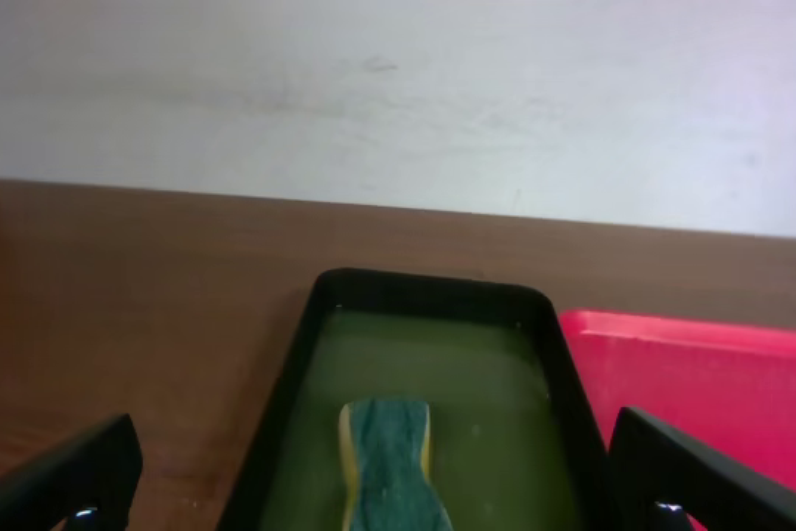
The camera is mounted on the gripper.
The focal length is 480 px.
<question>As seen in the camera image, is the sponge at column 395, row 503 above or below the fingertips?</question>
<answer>The sponge at column 395, row 503 appears below the fingertips in the camera image.</answer>
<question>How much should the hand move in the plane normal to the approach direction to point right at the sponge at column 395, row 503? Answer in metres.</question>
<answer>It's 0.009 metres to the right and 0.135 metres down in the gripper's frame.</answer>
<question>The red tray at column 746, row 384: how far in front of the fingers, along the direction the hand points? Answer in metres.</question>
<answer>Still 0.216 metres.</answer>
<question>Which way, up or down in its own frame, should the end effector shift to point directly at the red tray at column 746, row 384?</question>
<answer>Shift down.</answer>
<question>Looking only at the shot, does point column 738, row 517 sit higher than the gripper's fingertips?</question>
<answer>No.</answer>
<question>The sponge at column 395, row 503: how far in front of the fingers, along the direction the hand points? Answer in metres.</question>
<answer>Still 0.088 metres.</answer>
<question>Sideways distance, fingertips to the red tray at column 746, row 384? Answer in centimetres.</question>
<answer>28.1 centimetres to the right.</answer>
